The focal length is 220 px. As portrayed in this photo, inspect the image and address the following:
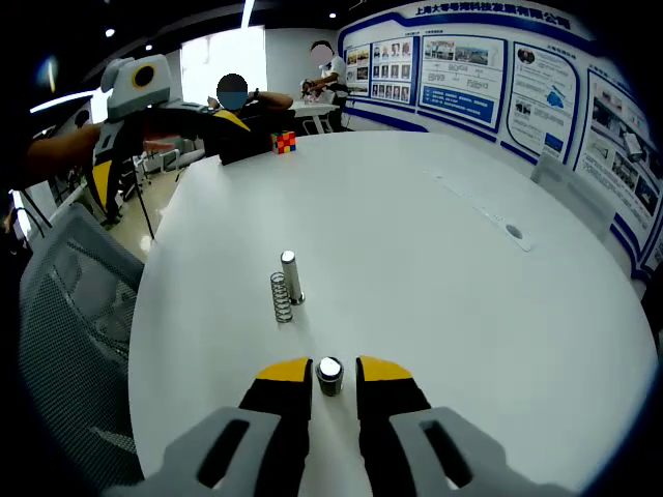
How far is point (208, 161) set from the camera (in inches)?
22.69

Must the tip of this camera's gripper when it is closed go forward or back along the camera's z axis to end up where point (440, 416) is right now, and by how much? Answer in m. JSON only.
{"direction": "back", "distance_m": 0.081}

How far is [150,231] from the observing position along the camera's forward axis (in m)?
0.297

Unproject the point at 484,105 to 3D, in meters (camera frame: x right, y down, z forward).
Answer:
(1.462, -1.482, 1.370)

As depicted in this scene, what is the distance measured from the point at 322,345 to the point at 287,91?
15.895 ft

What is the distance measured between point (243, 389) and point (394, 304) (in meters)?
0.156

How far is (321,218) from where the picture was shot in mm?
306

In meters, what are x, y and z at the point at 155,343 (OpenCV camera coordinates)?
(-0.186, 0.091, 0.156)

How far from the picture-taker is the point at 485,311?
190 millimetres

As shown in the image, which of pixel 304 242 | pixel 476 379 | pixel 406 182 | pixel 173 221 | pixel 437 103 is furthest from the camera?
pixel 437 103

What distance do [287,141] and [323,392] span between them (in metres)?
0.588

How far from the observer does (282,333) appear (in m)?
0.180

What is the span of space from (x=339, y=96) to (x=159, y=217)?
8.099ft

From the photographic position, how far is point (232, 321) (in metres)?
0.186

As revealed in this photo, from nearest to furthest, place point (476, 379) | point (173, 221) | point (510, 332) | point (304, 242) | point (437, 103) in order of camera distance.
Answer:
point (476, 379), point (510, 332), point (304, 242), point (173, 221), point (437, 103)

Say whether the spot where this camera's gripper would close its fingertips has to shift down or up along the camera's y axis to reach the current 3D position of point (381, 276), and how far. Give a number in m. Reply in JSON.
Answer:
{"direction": "up", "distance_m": 0.040}

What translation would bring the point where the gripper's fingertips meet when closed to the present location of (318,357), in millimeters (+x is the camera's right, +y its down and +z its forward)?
(-18, 21, 40)

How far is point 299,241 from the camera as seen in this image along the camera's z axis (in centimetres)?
27.0

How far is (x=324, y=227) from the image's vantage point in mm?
292

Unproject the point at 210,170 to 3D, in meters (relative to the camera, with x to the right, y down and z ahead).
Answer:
(-0.343, -0.237, 0.500)

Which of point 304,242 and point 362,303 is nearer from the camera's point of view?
point 362,303

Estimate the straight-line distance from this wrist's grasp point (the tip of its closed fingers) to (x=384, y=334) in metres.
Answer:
0.067

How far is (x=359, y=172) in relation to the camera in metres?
0.435

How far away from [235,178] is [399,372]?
1.604 feet

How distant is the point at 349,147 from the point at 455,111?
7.020 ft

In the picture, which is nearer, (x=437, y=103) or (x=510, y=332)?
(x=510, y=332)

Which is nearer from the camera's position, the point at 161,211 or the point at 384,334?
the point at 384,334
